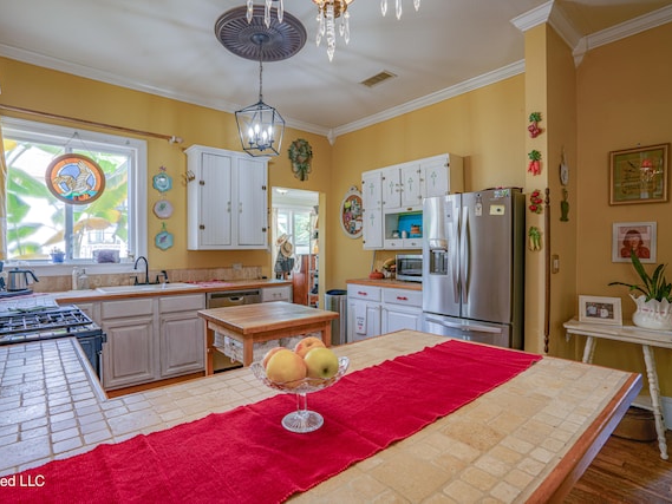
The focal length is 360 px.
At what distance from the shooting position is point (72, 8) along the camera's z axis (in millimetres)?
2465

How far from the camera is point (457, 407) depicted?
94cm

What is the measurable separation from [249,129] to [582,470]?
299cm

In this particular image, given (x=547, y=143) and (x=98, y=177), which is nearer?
(x=547, y=143)

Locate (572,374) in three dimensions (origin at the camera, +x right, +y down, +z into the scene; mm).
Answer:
(761, 397, 1215)

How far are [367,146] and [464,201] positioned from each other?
7.04 feet

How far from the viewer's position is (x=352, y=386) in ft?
3.48

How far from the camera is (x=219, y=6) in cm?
248

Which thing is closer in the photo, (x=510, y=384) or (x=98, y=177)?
(x=510, y=384)

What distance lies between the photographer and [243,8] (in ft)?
7.77

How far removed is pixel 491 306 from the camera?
284 cm

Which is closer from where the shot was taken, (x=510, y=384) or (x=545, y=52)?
(x=510, y=384)

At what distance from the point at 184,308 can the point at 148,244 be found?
90 cm

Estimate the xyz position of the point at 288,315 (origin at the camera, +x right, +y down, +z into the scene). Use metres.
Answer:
(-0.31, 0.41, 2.30)

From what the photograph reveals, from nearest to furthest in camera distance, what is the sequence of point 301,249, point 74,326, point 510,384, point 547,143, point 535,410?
point 535,410, point 510,384, point 74,326, point 547,143, point 301,249

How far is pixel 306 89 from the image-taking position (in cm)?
386

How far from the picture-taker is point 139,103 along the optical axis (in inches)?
144

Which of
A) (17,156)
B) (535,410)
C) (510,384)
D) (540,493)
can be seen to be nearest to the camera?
(540,493)

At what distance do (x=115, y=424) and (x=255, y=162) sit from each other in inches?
146

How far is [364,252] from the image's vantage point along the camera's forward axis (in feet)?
15.8

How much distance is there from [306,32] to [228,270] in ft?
8.76

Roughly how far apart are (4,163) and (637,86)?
200 inches

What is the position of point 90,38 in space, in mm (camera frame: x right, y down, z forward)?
(-1973, -1713, 2821)
